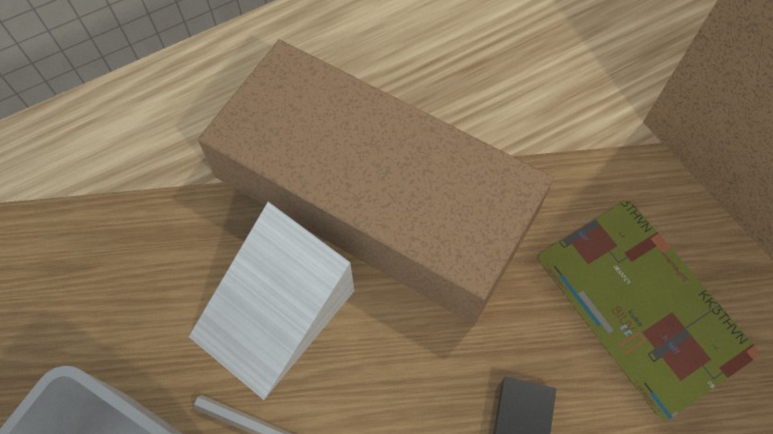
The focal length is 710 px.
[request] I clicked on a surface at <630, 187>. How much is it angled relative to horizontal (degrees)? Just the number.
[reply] 0
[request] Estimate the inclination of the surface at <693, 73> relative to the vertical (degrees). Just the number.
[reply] 0
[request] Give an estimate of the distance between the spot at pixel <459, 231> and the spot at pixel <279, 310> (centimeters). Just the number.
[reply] 8.1
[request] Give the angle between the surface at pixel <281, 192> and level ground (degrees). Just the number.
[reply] 90
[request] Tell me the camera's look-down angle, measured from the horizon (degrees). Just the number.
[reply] 66
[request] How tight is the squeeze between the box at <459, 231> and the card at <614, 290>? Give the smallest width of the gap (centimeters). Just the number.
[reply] 1.0
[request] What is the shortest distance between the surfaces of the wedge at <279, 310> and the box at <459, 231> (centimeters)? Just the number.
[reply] 0.8
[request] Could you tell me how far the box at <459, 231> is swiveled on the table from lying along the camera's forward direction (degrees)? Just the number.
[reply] 58
